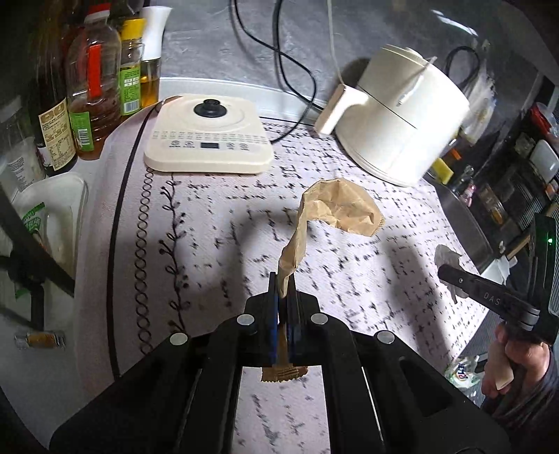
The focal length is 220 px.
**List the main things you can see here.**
Bottles, cream flat appliance, white rounded appliance, floral cover, tan strip, black gripper, cables, hand

**Quick one: depth of the point at (405, 115)? Answer in a sentence.**
From the lens, the point at (405, 115) is about 281 mm away.

**depth of the plastic bag at (447, 257)
Answer in a sentence.**
From the viewpoint of this photo, the plastic bag at (447, 257) is 208 mm away.

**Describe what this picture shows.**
A black gripper holds a crinkled tan strip above a counter with a floral-patterned cover, with bottles and white appliances around it and a hand holding a second black tool at the right.

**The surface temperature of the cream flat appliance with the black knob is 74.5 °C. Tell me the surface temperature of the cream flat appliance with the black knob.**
74.5 °C

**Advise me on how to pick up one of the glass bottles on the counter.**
Grip it firmly around the body and keep it upright so it doesn't slip or spill.

